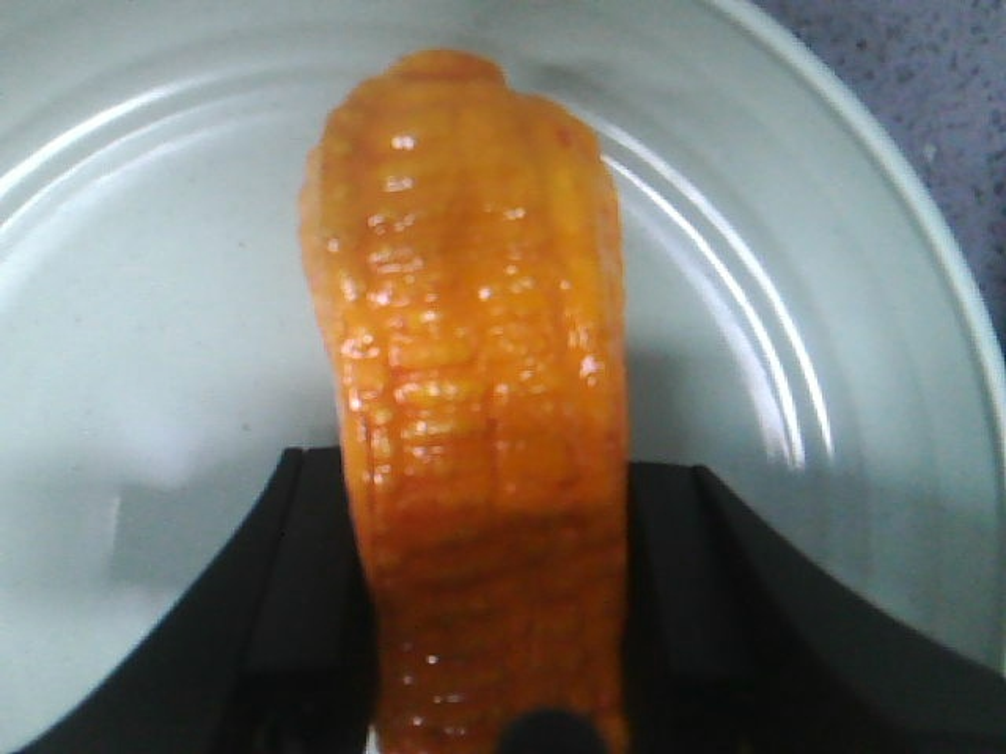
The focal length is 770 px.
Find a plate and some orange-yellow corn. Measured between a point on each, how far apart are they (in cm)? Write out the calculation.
Plate: at (815, 357), depth ≈ 13.2 cm
Orange-yellow corn: at (459, 231), depth ≈ 8.9 cm
Difference in the image plane ≈ 6.0 cm
Depth difference = 13.2 - 8.9 = 4.3 cm
Total distance = √(difference in the image plane² + depth difference²) = √(6.0² + 4.3²) = 7.4 cm
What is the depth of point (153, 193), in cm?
12.1
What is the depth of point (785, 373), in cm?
13.3
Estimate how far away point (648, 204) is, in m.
0.129
